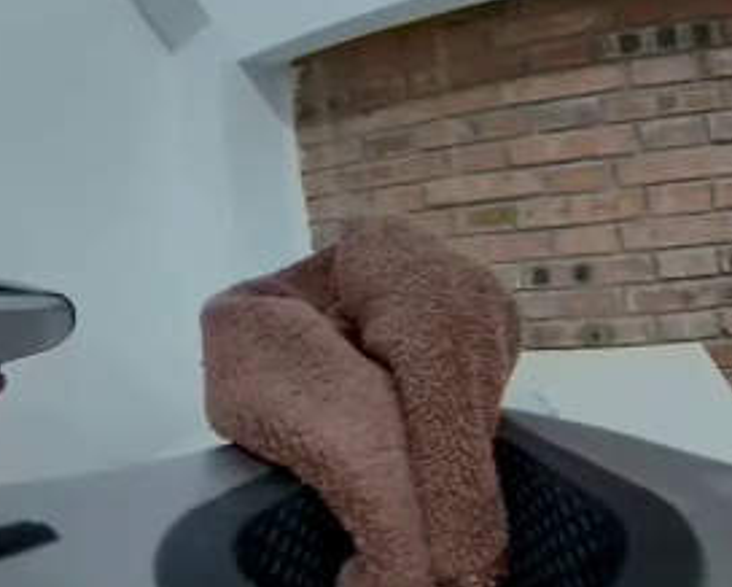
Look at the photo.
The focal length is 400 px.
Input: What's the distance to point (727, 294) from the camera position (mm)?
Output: 574 mm.
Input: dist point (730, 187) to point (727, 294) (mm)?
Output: 199 mm.
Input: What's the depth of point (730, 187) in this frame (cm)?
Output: 52.9 cm.
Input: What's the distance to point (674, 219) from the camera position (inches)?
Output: 23.4 in.
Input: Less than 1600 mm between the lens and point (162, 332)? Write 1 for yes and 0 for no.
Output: 1
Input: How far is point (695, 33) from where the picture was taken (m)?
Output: 0.484 m.
